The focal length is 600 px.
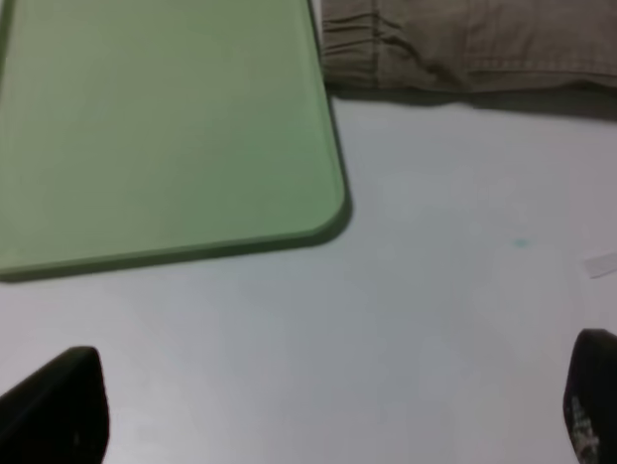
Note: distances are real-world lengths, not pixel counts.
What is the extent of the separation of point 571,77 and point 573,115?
1.51 inches

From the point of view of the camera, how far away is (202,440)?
12.89 inches

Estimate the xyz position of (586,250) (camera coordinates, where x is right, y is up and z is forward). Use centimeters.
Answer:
(17.7, -1.2, 38.7)

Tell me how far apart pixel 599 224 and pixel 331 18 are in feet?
0.751

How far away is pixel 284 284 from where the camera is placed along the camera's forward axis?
1.232 ft

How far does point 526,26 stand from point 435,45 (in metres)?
0.061

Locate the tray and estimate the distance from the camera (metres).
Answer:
[160, 124], 0.437 metres

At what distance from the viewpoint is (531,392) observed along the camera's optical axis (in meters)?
0.340

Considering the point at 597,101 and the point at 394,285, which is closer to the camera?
the point at 394,285

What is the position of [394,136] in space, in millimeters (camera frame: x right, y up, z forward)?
(62, 69, 437)

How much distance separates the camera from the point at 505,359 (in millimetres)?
350

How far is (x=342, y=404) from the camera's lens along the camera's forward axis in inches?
13.26

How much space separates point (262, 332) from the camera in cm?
35.9

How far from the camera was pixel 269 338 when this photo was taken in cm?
35.7

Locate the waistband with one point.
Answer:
[466,45]

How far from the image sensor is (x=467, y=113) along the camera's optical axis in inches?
17.61

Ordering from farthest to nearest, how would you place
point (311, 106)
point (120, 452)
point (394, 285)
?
point (311, 106)
point (394, 285)
point (120, 452)

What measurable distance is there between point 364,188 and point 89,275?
187 mm
